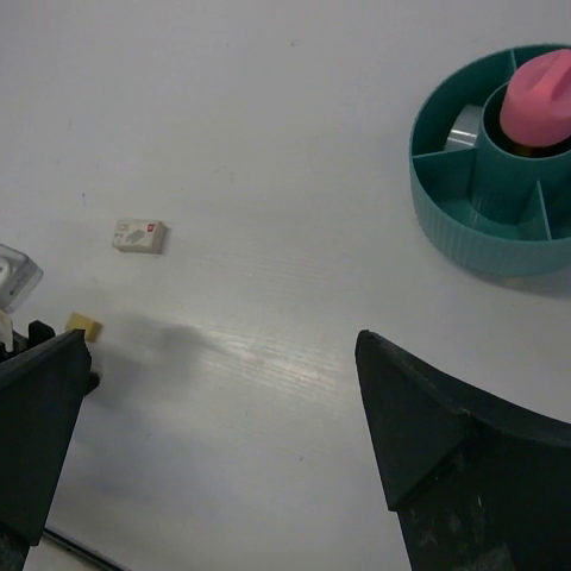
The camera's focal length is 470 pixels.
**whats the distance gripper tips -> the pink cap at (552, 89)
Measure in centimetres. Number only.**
22.5

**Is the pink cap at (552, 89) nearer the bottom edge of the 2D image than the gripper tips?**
no

